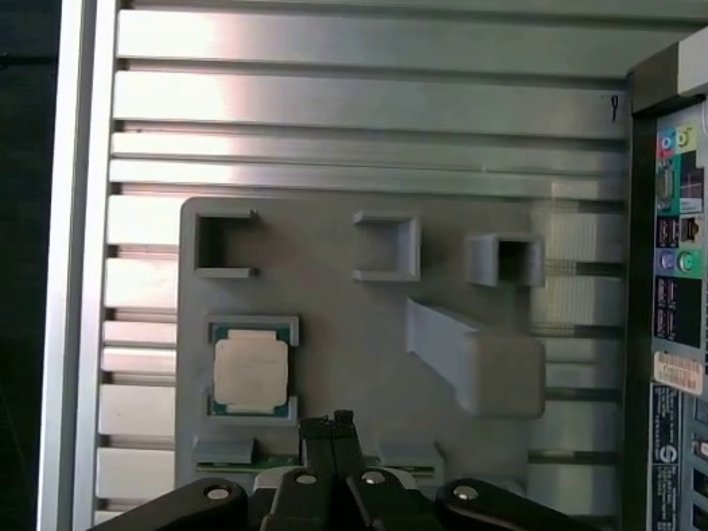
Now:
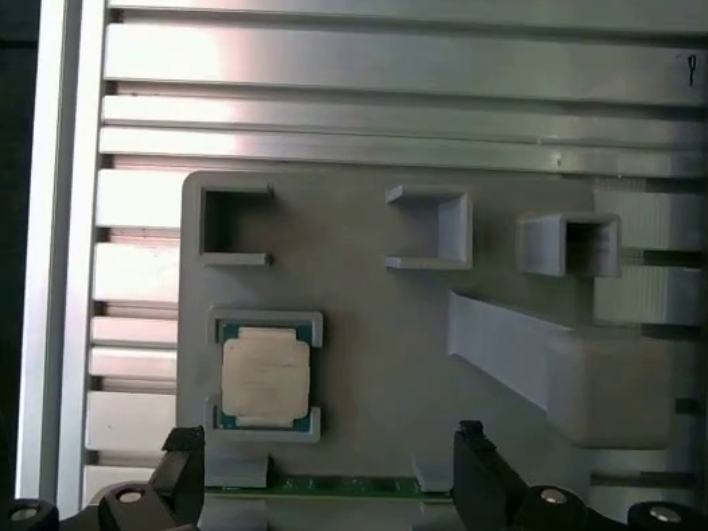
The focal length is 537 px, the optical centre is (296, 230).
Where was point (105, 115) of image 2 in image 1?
[114, 149]
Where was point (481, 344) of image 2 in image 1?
[427, 342]
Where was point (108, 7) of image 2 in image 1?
[116, 57]
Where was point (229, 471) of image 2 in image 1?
[220, 450]
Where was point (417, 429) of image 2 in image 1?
[380, 415]
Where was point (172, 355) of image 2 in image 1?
[172, 353]
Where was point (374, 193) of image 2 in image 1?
[343, 215]
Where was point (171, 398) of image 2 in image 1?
[171, 389]
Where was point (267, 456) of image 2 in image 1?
[252, 438]
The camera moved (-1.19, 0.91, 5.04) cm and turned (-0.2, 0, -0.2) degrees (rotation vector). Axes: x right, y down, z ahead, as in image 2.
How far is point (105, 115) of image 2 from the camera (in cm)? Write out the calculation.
Match in image 1: (114, 149)
Lens distortion: small
Without the rotation = (114, 149) rotated by (0.2, 0, 0.2) degrees = (114, 146)
Disparity in y = 146 - 115 = 31 px
Pixels from centre = 146 - 230 = -84 px
Depth = (focal length * move down - pixels from centre * move ahead) / disparity = (537 * 0.91 - (-84) * 5.04) / 31 = (488.67 - (-423.36)) / 31 = 912.03 / 31 = 29.4 cm
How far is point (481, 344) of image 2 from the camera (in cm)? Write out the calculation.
Match in image 1: (427, 342)
Lens distortion: small
Without the rotation = (427, 342) rotated by (0.2, 0, 0.2) degrees = (427, 341)
Disparity in x = 427 - 481 = -54 px
Pixels from centre = 427 - 296 = 131 px
Depth = (focal length * move right - pixels from centre * move ahead) / disparity = (537 * (-1.19) - 131 * 5.04) / (-54) = (-639.03 - 660.24) / (-54) = -1299.27 / (-54) = 24.1 cm
